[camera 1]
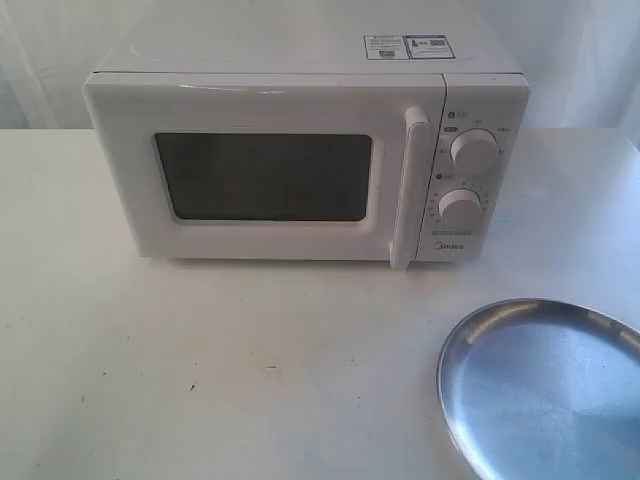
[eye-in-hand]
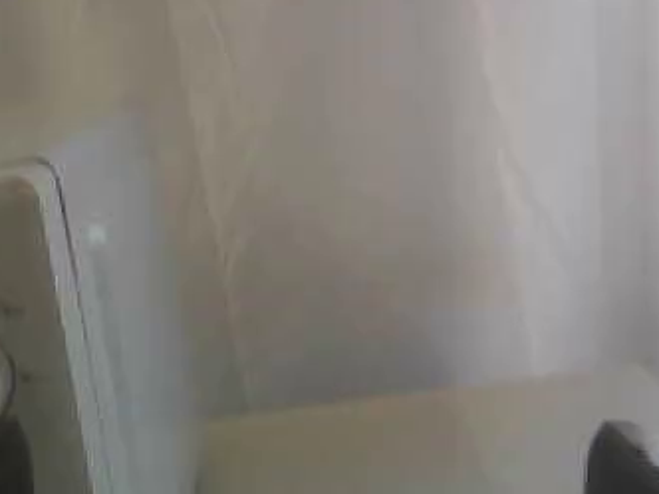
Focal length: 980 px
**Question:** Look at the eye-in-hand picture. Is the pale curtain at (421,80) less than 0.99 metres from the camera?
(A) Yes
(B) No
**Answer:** (A)

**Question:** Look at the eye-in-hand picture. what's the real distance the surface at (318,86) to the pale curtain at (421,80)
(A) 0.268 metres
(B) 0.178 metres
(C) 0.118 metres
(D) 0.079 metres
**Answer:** (D)

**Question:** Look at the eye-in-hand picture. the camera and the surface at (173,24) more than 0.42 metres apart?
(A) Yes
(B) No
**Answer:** (A)

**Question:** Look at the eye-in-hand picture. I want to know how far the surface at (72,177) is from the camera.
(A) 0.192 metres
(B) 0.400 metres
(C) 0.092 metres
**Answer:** (B)

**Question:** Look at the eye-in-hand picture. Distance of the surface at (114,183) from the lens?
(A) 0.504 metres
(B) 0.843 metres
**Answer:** (A)

